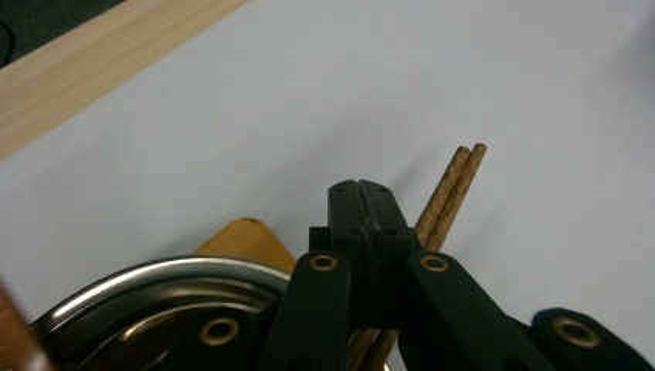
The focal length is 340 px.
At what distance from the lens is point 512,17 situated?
0.719 ft

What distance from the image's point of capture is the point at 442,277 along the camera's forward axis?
6.8 centimetres

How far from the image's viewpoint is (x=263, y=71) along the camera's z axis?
202mm

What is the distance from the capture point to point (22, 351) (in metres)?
0.092

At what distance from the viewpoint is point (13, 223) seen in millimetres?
167

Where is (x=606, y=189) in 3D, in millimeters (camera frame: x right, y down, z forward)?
(144, 2, 171)

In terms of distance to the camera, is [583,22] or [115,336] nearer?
[115,336]

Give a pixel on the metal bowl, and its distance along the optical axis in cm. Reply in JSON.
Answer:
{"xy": [155, 299], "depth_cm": 9.2}

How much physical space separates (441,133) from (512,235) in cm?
6.4

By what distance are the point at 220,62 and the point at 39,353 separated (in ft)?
0.548

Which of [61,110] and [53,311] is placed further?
[61,110]

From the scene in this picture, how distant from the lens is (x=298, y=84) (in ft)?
0.652

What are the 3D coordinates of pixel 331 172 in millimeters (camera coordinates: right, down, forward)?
(2, -7, 176)

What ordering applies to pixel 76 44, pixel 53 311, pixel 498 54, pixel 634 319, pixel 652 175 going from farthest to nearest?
1. pixel 76 44
2. pixel 498 54
3. pixel 652 175
4. pixel 634 319
5. pixel 53 311

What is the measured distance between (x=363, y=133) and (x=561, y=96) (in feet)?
0.391

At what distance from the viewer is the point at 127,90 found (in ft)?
0.648

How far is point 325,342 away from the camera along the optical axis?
0.052 metres

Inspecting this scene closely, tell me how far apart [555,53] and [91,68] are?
30.5cm
